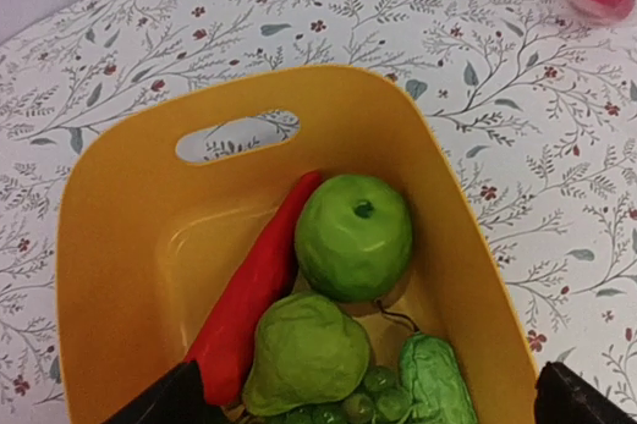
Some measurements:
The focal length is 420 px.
**To set a cup down right next to the bumpy green vegetable at (444, 411), which side of the image should it go on, left or right? Answer in JSON.**
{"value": "right"}

**Measuring horizontal pixel position from the image's left edge, is the bumpy green vegetable at (444, 411) farther from that edge than the red chili at (253, 288)? Answer in JSON.**
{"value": "yes"}

**Measuring in pixels up from the bottom edge of the photo, is the red chili at (253, 288) at a greater height than the green pear-shaped fruit at (306, 353)? Answer in JSON.**
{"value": "yes"}

**Does moving the green apple at (353, 236) a short way to the left in the image take it farther from the red chili at (253, 288)? Answer in JSON.**
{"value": "no"}

